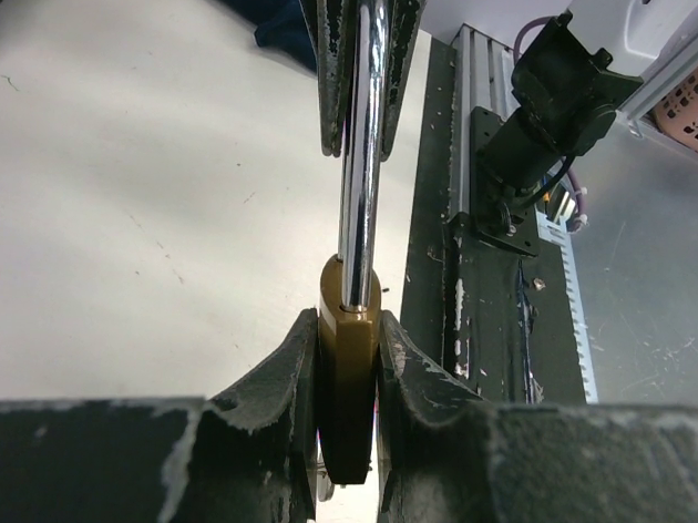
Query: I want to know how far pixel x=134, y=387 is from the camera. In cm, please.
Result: 22.6 cm
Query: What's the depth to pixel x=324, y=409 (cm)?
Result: 9.8 cm
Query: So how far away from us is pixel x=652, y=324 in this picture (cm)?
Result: 40.6 cm
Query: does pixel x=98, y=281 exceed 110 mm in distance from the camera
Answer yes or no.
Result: Yes
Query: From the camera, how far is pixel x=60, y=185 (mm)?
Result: 271 mm
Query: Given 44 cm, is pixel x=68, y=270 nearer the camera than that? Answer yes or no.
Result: Yes
